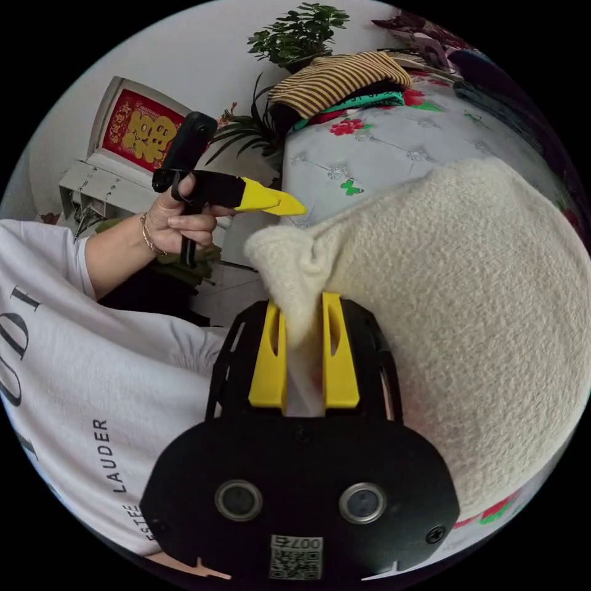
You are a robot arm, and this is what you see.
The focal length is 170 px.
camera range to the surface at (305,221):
228 mm
